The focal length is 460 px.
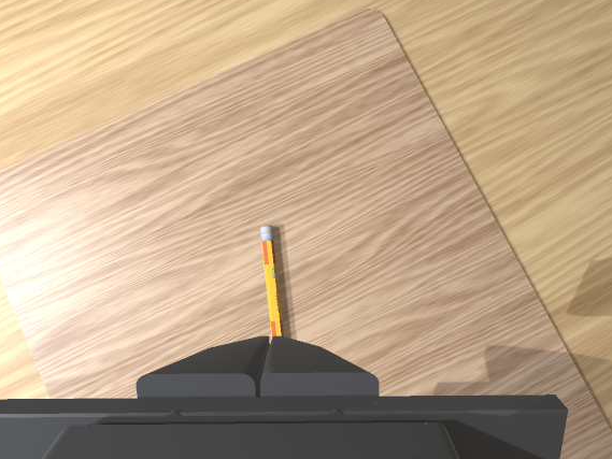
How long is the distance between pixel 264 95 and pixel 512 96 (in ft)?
0.533

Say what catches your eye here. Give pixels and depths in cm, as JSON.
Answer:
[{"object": "pencil", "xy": [272, 281], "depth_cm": 26.8}]

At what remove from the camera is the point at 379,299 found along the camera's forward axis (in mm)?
276

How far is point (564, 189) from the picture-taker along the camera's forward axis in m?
0.293

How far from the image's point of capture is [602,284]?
28.6cm

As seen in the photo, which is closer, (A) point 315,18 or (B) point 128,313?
(B) point 128,313

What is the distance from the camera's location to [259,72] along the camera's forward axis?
0.291 m

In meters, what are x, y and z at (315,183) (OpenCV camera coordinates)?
(0.006, -0.029, 0.284)

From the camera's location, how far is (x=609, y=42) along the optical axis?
0.307 meters

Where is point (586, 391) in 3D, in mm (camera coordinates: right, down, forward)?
(168, 97, 275)

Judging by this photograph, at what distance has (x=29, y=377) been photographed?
0.865ft

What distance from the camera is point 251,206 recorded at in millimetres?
280

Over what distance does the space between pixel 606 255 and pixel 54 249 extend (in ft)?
1.116

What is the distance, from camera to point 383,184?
28.6 centimetres

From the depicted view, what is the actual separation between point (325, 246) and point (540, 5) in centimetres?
22.0

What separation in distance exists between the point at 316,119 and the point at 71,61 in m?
0.161
